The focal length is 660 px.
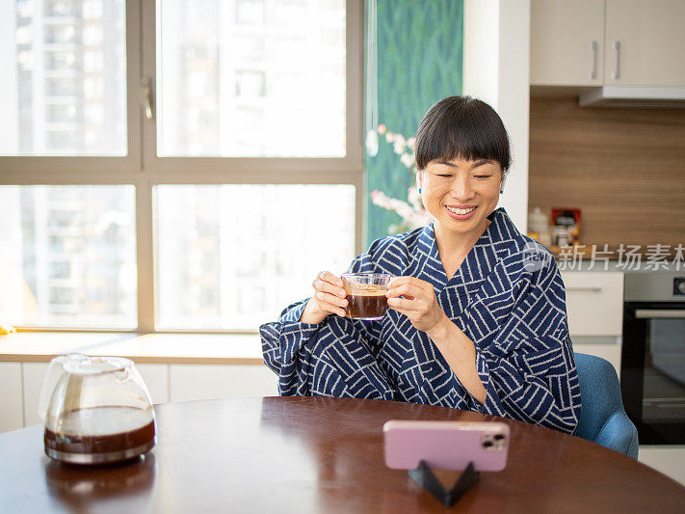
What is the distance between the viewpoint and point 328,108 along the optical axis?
3.26 metres

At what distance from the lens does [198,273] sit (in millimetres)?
3302

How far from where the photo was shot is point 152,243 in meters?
3.23

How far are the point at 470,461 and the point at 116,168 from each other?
2753 mm

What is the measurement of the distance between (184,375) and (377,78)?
63.2 inches

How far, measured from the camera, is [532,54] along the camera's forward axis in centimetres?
276

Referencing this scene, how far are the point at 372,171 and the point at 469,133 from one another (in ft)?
5.57

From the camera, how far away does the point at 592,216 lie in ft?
10.5

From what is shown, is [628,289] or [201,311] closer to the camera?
[628,289]

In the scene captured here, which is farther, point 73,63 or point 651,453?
point 73,63

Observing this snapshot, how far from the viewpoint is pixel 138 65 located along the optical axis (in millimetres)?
3171

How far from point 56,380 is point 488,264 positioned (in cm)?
95

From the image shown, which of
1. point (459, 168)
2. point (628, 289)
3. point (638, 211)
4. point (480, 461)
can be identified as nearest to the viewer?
point (480, 461)

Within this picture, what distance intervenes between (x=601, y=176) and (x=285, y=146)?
1550 mm

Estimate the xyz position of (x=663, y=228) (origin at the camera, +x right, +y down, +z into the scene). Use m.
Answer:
(1.57, -0.14, 3.22)

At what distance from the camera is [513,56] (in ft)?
8.70

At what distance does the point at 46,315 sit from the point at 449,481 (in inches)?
117

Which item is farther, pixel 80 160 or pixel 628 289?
pixel 80 160

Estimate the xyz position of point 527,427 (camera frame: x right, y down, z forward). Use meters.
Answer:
(0.32, 0.30, 1.15)

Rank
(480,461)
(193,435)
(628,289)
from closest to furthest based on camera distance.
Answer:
(480,461)
(193,435)
(628,289)

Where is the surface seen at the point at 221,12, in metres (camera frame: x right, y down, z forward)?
(-0.59, -1.19, 3.23)

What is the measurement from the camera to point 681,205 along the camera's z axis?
10.6 feet

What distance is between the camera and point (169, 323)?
3322mm
